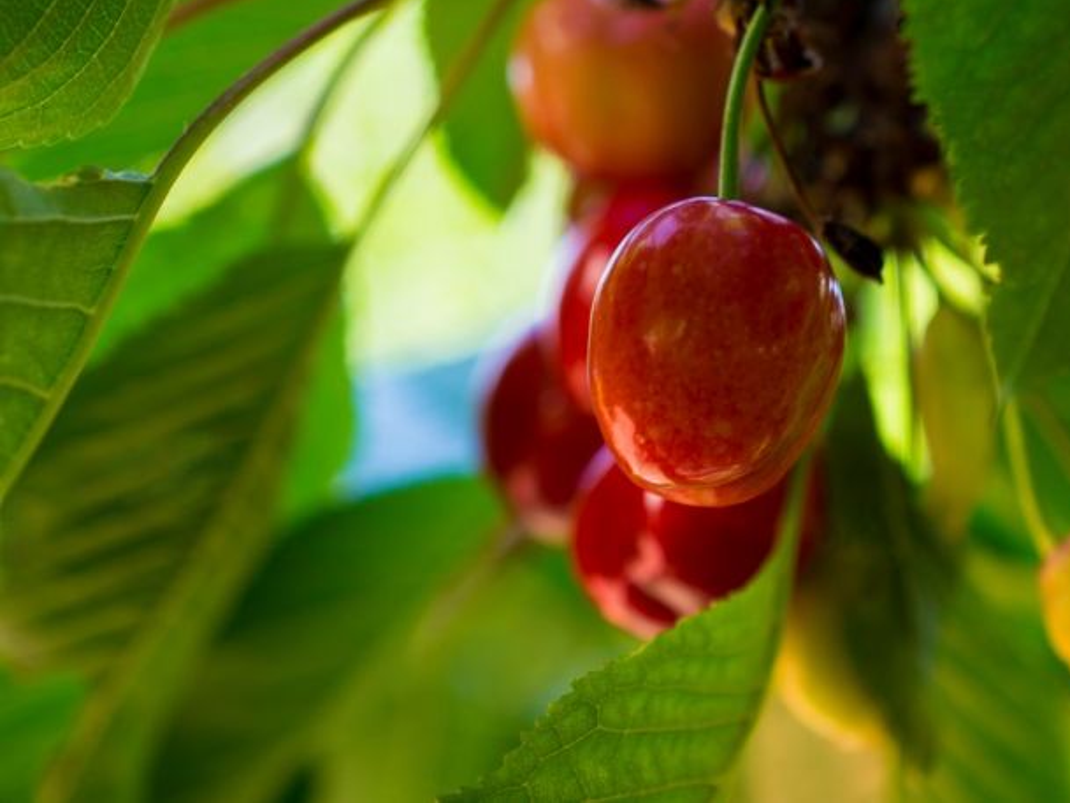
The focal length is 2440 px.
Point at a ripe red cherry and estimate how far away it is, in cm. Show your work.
Pixel: (715, 350)
Opposite edges: (691, 501), (737, 202)
Span in pixels = √((737 - 691)² + (501 - 202)²) = 303 px
True span ≈ 2.0 cm
Depth = focal length · true span / span in pixels = 2440 · 2.0 / 303 = 16.1 cm
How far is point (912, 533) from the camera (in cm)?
21.9
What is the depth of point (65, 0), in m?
0.164
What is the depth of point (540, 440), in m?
0.243
